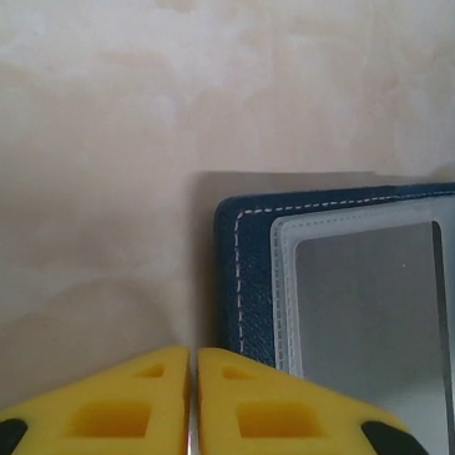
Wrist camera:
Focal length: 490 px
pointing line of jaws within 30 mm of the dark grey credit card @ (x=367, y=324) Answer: no
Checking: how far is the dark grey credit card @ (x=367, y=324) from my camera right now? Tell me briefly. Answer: 115 mm.
